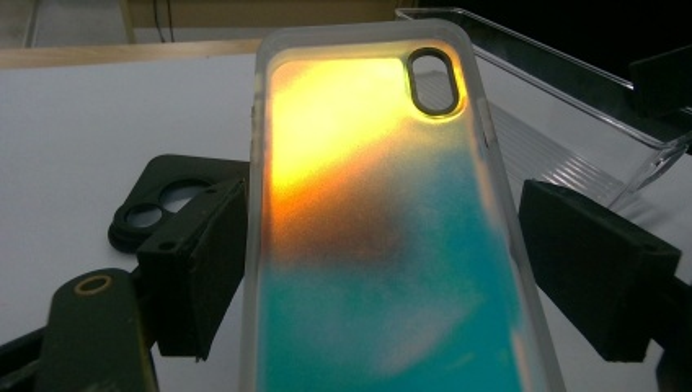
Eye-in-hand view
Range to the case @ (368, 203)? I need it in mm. 90
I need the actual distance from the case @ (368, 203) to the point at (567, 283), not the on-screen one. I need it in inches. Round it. 2
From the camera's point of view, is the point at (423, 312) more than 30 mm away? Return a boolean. True
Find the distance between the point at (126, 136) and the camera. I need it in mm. 254
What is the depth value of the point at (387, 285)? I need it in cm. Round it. 8
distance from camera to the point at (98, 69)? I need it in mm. 322
